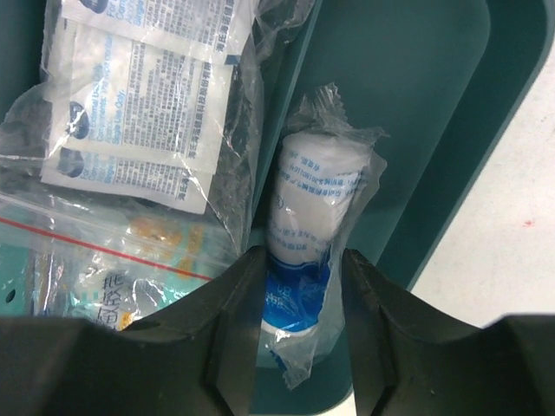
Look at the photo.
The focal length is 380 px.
> Side offset from my fingertips to the teal tray at (432, 104)?
5.2 centimetres to the right
> If we only count the gripper's forward direction, how far is the teal tray at (432, 104) from the fingertips?
4.6 centimetres
